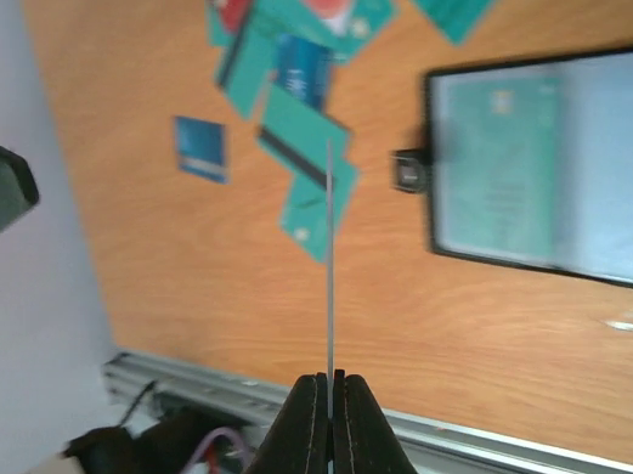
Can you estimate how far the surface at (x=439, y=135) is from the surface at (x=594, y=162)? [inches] 3.1 in
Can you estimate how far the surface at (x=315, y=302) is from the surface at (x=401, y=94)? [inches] 7.0 in
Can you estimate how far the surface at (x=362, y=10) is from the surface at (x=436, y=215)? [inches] 5.1 in
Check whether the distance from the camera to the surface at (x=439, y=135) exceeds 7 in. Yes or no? Yes
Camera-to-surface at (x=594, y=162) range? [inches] 8.0 in
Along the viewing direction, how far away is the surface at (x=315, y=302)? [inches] 14.9 in
